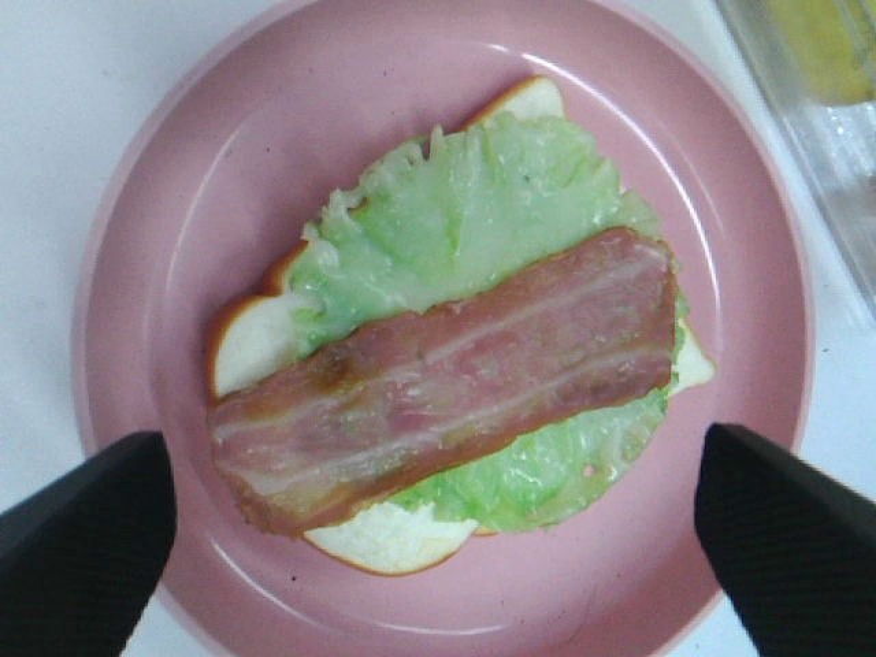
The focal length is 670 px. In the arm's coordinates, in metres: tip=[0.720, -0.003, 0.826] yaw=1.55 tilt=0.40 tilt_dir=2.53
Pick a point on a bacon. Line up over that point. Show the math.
Bacon: pixel (412, 397)
Going straight down, the gripper lands at: (380, 410)
Error right in the picture ≈ 0.009 m
Error up in the picture ≈ 0.003 m
Picture right, in the arm's axes = (cos(yaw), sin(yaw)) = (cos(1.55), sin(1.55)) = (0.021, 1.000)
Picture up, in the arm's axes = (-sin(yaw), cos(yaw)) = (-1.000, 0.021)
Move = error right × picture right + error up × picture up = 0.009 × (0.021, 1.000) + 0.003 × (-1.000, 0.021) = (-0.003, 0.009) m
New position = tip + move = (0.720, -0.003) + (-0.003, 0.009) = (0.717, 0.006) m
Distance to move = √((-0.003)² + 0.009²) = 0.009 m
Lined up before moving (within 0.02 m)? 0.009 < 0.02, so yes
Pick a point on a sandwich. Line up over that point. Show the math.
Sandwich: pixel (470, 345)
Going straight down, the gripper lands at: (380, 410)
Error right in the picture ≈ 0.025 m
Error up in the picture ≈ 0.017 m
Picture right, in the arm's axes = (cos(yaw), sin(yaw)) = (cos(1.55), sin(1.55)) = (0.021, 1.000)
Picture up, in the arm's axes = (-sin(yaw), cos(yaw)) = (-1.000, 0.021)
Move = error right × picture right + error up × picture up = 0.025 × (0.021, 1.000) + 0.017 × (-1.000, 0.021) = (-0.016, 0.025) m
New position = tip + move = (0.720, -0.003) + (-0.016, 0.025) = (0.704, 0.022) m
Distance to move = √((-0.016)² + 0.025²) = 0.030 m
Lined up before moving (within 0.02 m)? 0.030 ≥ 0.02, so no
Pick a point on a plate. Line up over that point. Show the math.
Plate: pixel (278, 119)
Going straight down, the gripper lands at: (380, 410)
Error right in the picture ≈ -0.026 m
Error up in the picture ≈ 0.077 m
Picture right, in the arm's axes = (cos(yaw), sin(yaw)) = (cos(1.55), sin(1.55)) = (0.021, 1.000)
Picture up, in the arm's axes = (-sin(yaw), cos(yaw)) = (-1.000, 0.021)
Move = error right × picture right + error up × picture up = -0.026 × (0.021, 1.000) + 0.077 × (-1.000, 0.021) = (-0.078, -0.024) m
New position = tip + move = (0.720, -0.003) + (-0.078, -0.024) = (0.642, -0.027) m
Distance to move = √((-0.078)² + (-0.024)²) = 0.082 m
Lined up before moving (within 0.02 m)? 0.082 ≥ 0.02, so no
